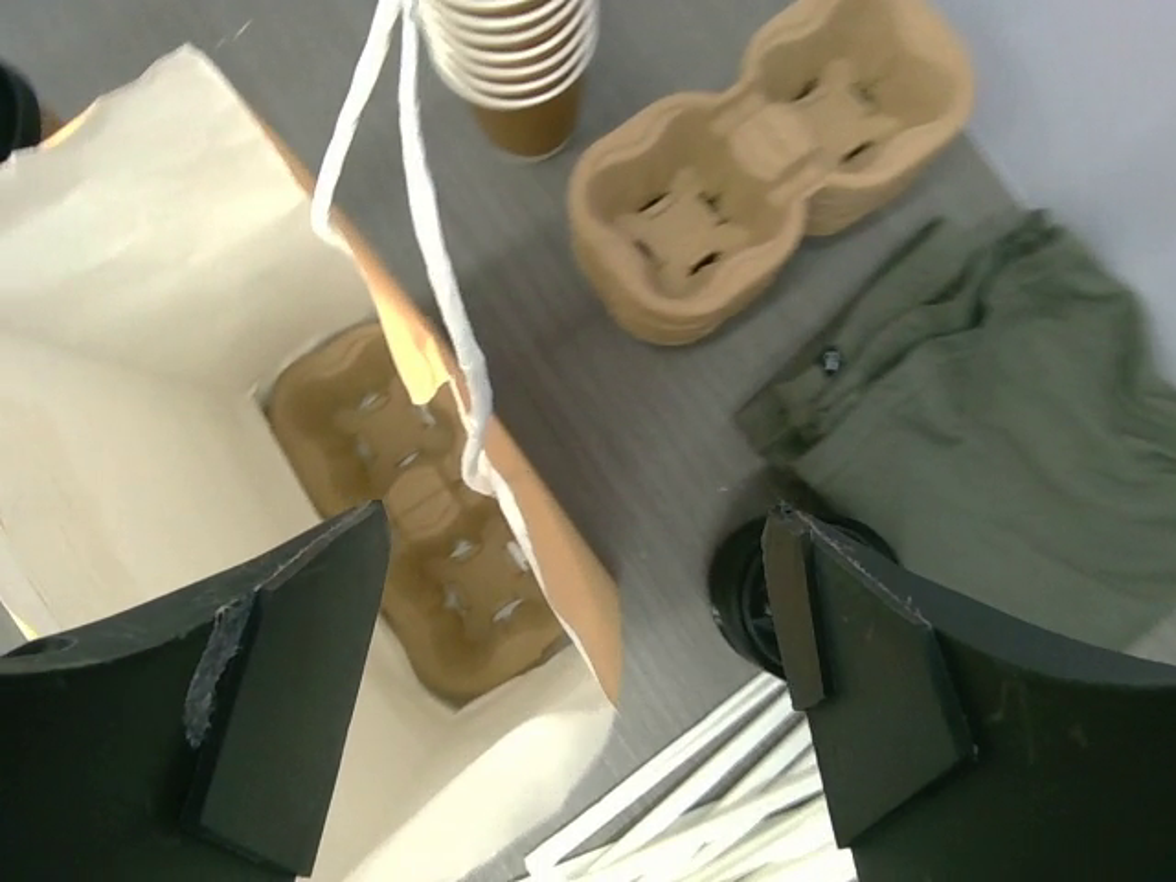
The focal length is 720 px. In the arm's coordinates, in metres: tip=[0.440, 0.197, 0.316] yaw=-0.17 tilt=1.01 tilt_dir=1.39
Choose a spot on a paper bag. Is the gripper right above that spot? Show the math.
Paper bag: at (169, 280)
Going straight down, the gripper lands at: (576, 535)
Gap right in the picture ≈ -0.155 m
Gap up in the picture ≈ 0.092 m
Picture right, in the arm's axes = (cos(yaw), sin(yaw)) = (cos(-0.17), sin(-0.17)) = (0.986, -0.169)
Picture up, in the arm's axes = (-sin(yaw), cos(yaw)) = (0.169, 0.986)
Move = gap right × picture right + gap up × picture up = -0.155 × (0.986, -0.169) + 0.092 × (0.169, 0.986) = (-0.137, 0.117) m
Goal = tip + move = (0.440, 0.197) + (-0.137, 0.117) = (0.303, 0.314) m
Distance to move = √((-0.137)² + 0.117²) = 0.180 m
Lined up (within 0.02 m)? 0.180 ≥ 0.02, so no
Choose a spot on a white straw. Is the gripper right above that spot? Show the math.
White straw: at (695, 739)
Going straight down, the gripper lands at: (576, 535)
Gap right in the picture ≈ 0.071 m
Gap up in the picture ≈ -0.121 m
Picture right, in the arm's axes = (cos(yaw), sin(yaw)) = (cos(-0.17), sin(-0.17)) = (0.986, -0.169)
Picture up, in the arm's axes = (-sin(yaw), cos(yaw)) = (0.169, 0.986)
Move = gap right × picture right + gap up × picture up = 0.071 × (0.986, -0.169) + (-0.121) × (0.169, 0.986) = (0.050, -0.131) m
Goal = tip + move = (0.440, 0.197) + (0.050, -0.131) = (0.490, 0.066) m
Distance to move = √(0.050² + (-0.131)²) = 0.140 m
Lined up (within 0.02 m)? 0.140 ≥ 0.02, so no
